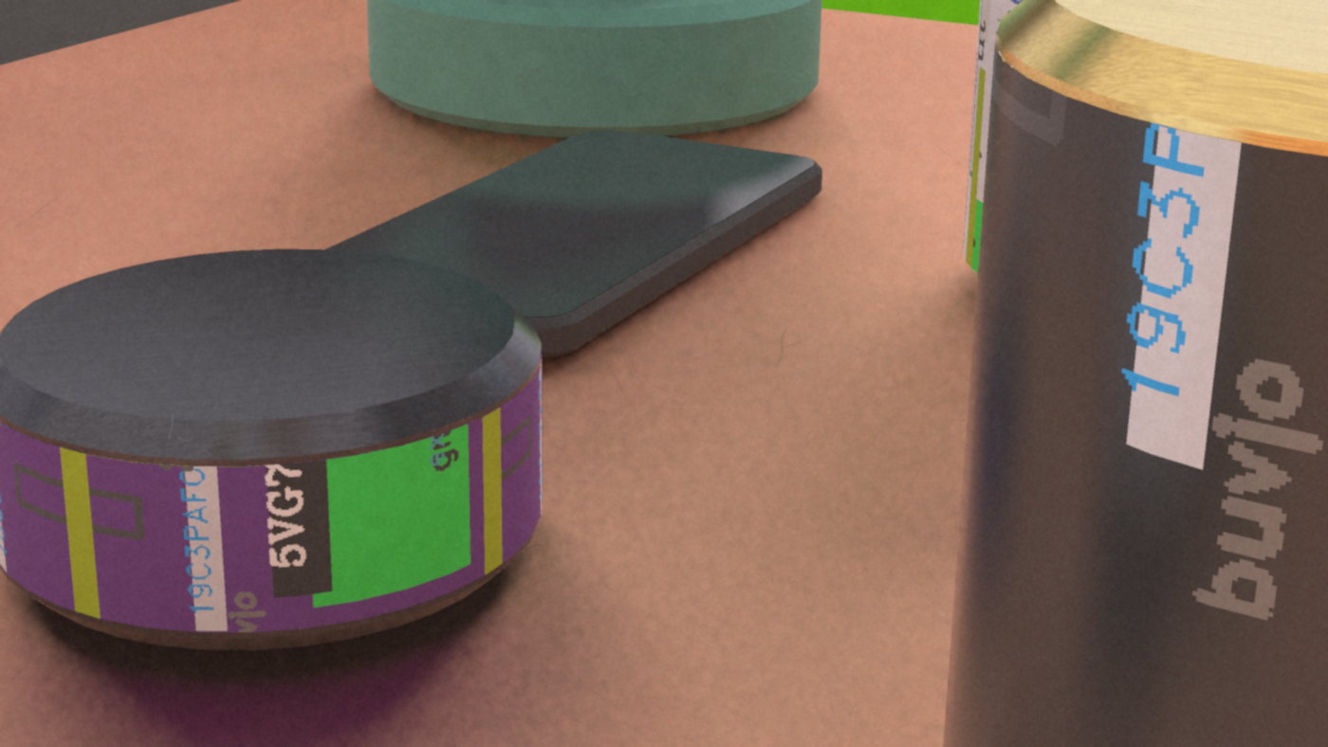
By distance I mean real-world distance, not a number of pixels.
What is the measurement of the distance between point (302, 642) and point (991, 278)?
0.145 meters

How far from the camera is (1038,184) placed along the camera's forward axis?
6.75 inches

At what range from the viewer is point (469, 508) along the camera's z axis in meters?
0.302

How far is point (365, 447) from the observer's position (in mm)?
286

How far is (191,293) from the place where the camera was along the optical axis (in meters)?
0.333

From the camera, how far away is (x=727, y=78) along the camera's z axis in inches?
22.36

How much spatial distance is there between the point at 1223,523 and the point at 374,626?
0.162m

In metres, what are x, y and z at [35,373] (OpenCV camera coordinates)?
(-0.090, 0.000, 0.299)

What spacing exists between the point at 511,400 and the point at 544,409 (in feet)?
0.252

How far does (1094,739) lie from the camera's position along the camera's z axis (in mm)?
177

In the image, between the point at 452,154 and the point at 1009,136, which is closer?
the point at 1009,136

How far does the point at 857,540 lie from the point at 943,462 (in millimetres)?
37

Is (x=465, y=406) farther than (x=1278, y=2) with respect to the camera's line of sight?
Yes

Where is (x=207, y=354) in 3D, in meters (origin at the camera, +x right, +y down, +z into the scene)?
(-0.067, -0.003, 0.307)

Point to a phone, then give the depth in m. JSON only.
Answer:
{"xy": [598, 225], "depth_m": 0.463}

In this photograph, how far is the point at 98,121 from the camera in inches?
22.59

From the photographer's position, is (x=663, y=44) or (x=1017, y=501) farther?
(x=663, y=44)

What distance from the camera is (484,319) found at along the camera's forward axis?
323mm
